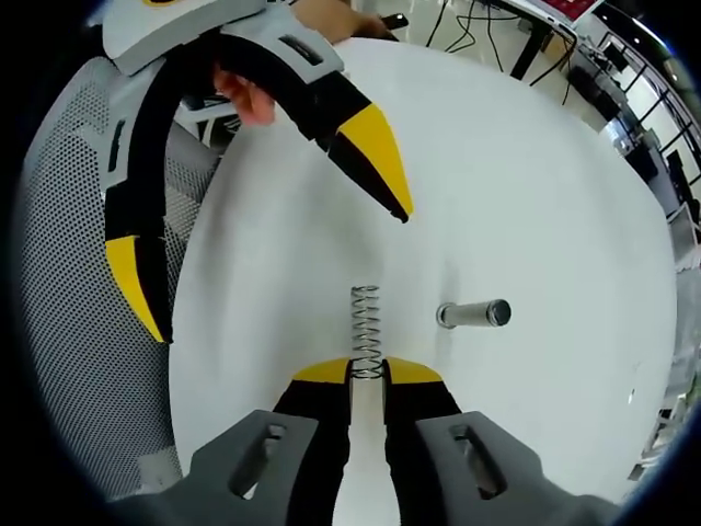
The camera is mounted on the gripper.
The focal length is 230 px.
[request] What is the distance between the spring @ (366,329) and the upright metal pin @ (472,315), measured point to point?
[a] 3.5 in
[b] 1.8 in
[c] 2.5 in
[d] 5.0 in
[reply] c
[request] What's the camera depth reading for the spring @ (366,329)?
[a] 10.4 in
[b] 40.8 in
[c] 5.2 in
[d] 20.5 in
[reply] c
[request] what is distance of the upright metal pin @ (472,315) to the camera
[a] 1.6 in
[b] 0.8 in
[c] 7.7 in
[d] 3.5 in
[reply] d
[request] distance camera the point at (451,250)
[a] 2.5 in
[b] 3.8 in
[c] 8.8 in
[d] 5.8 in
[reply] d
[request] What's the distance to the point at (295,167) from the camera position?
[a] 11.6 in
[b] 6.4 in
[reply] b
